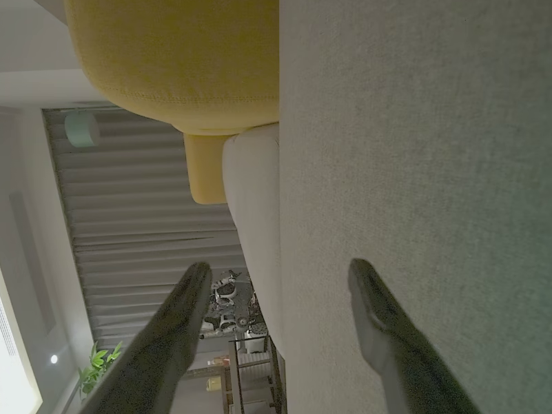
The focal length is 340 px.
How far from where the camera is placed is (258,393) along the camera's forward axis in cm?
330.2

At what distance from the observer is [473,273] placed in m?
0.123

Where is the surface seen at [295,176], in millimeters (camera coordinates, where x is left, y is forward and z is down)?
(-19, 323, -29)

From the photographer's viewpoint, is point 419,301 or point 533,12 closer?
point 533,12

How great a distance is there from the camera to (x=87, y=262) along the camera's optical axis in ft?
12.395

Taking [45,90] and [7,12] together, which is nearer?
[7,12]

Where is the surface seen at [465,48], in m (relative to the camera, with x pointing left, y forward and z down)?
(-0.066, 0.122, -0.055)

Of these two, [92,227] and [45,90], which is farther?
[92,227]

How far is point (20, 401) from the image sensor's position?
3.039 m

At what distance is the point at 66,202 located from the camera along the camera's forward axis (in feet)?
11.924

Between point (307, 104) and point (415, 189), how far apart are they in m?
0.152

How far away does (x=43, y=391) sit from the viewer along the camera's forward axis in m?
3.223

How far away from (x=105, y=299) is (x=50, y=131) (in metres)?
1.910

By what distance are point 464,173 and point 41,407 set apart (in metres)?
4.312

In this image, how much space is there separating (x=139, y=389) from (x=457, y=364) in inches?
4.96

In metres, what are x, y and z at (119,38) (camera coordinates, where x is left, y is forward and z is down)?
(0.231, 0.525, -0.247)

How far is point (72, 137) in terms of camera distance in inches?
118.95

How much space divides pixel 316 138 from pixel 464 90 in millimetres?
139

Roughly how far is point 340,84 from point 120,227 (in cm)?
397.8

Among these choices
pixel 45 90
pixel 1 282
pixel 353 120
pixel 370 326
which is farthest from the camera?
pixel 1 282

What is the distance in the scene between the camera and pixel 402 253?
0.526 feet

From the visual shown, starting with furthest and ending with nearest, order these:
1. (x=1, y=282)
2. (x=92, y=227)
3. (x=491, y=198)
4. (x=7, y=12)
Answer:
(x=92, y=227) > (x=1, y=282) > (x=7, y=12) > (x=491, y=198)

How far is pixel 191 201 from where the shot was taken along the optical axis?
384.4 cm
